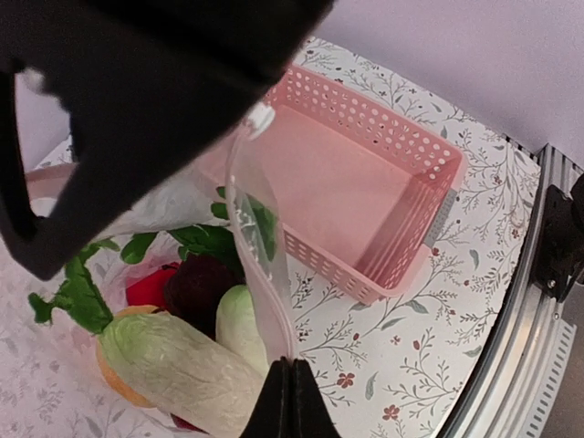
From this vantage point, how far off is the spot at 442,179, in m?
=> Approx. 0.352 m.
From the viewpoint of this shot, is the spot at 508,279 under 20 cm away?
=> No.
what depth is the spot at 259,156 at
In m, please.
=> Approx. 0.418 m.
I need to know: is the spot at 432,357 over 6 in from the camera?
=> Yes.
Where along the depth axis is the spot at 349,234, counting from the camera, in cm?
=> Approx. 36.3 cm.
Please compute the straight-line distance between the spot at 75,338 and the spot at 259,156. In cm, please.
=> Approx. 34.1 cm.
